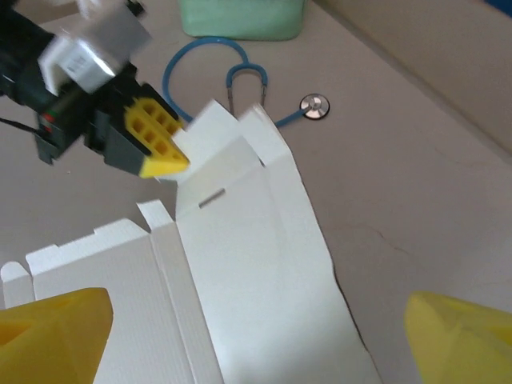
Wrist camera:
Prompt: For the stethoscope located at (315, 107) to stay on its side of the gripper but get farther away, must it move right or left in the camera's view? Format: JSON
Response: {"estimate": "right"}

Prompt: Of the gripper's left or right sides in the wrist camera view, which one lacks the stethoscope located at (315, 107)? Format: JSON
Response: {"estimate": "left"}

